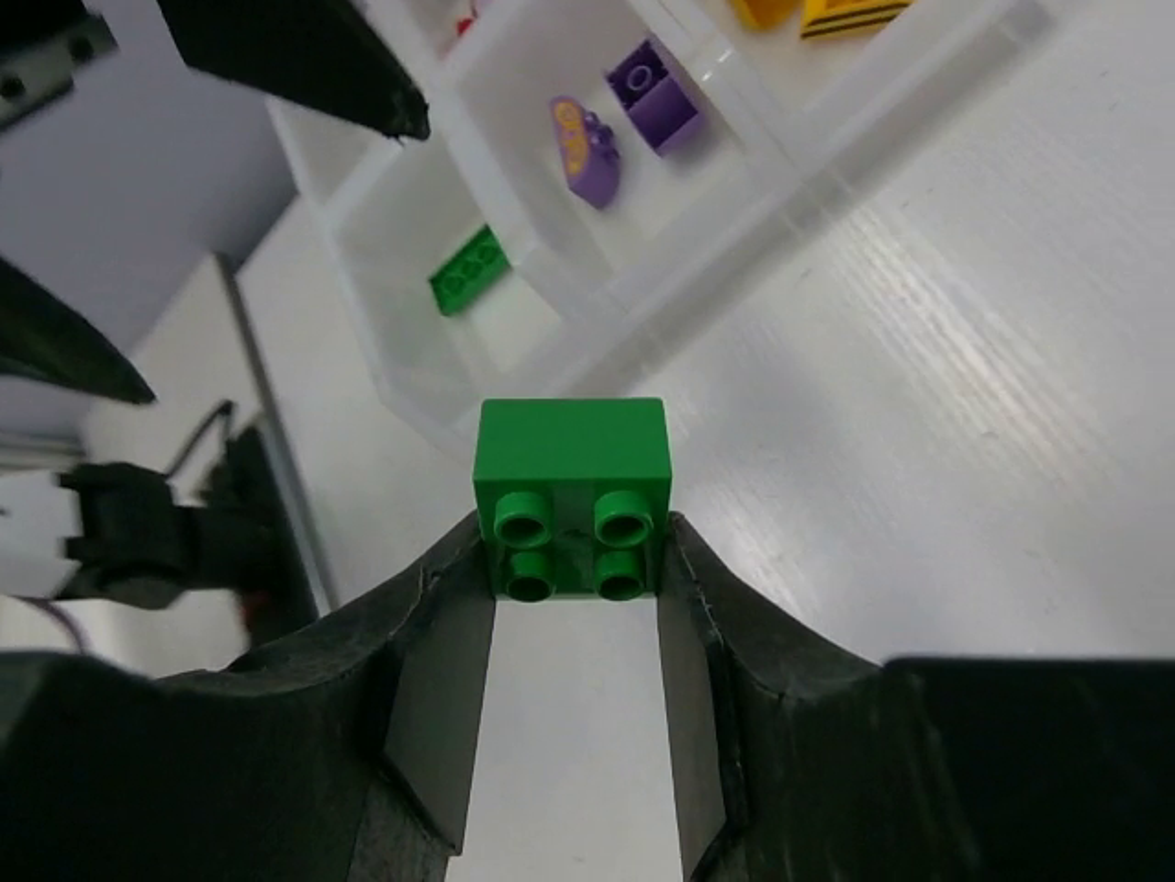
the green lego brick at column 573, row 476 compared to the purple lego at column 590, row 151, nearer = green lego brick
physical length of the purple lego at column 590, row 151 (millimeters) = 62
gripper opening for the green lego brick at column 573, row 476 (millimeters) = 31
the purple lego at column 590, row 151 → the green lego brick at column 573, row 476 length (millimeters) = 332
